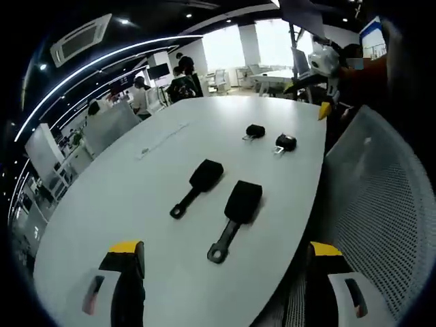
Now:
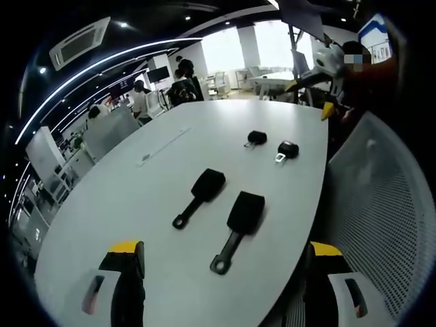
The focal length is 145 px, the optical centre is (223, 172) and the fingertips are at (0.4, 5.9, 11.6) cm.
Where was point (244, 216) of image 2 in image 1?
[242, 206]
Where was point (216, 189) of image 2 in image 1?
[214, 179]
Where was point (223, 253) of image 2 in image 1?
[220, 242]
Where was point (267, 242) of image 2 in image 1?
[265, 231]
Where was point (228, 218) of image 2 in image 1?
[225, 207]
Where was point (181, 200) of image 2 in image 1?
[179, 190]
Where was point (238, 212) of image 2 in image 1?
[236, 201]
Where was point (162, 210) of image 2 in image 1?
[160, 201]
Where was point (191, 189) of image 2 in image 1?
[189, 179]
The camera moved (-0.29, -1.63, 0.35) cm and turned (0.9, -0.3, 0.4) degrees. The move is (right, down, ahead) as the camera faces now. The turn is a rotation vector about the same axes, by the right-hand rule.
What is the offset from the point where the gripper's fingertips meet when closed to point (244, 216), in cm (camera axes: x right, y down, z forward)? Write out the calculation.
In image 1: (242, 206)
Lens distortion: small
Without the rotation = (242, 206) rotated by (-0.9, 0.3, -0.4) degrees = (243, 208)
Disparity in y = 208 − 216 = -8 px, too small to triangulate
Depth ≈ 23.4 cm
Right of the camera ≈ 3.5 cm
Down from the camera ≈ 7.4 cm
From the fingertips = (right, down, depth) − fingertips = (3.5, 7.4, 23.4) − (0.4, 5.9, 11.6) = (3.1, 1.5, 11.8) cm
Would closing now pinch that exact spot? no
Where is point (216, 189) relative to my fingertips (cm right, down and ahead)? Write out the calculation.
In image 1: (214, 179)
Lens distortion: small
Without the rotation = (214, 179) rotated by (-0.9, 0.3, -0.4) degrees = (215, 181)
Disparity in y = 181 − 189 = -8 px, too small to triangulate
Depth ≈ 31.2 cm
Right of the camera ≈ -1.4 cm
Down from the camera ≈ 3.5 cm
From the fingertips = (right, down, depth) − fingertips = (-1.4, 3.5, 31.2) − (0.4, 5.9, 11.6) = (-1.8, -2.4, 19.6) cm
Would closing now pinch that exact spot? no
